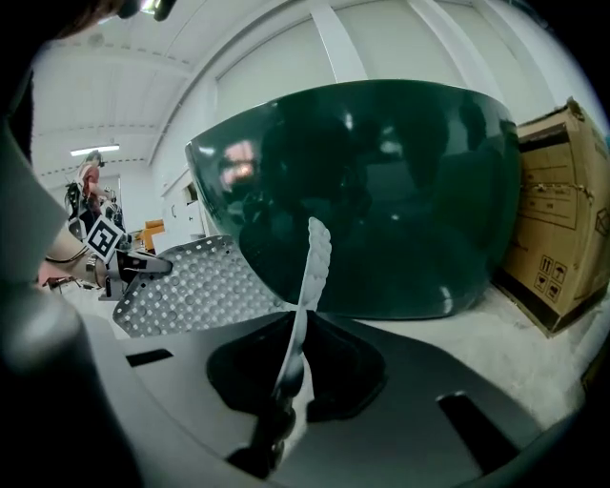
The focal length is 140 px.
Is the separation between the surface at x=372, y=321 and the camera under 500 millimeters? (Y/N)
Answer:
Y.
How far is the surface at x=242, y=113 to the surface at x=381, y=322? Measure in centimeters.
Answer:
About 63.2 centimeters.
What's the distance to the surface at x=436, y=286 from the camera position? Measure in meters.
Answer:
About 0.255 meters.
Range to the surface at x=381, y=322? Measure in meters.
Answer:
About 0.340 meters.
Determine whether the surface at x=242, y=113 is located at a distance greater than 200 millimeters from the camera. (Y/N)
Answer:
Y.
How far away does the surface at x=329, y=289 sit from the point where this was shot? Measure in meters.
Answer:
About 0.350 meters.
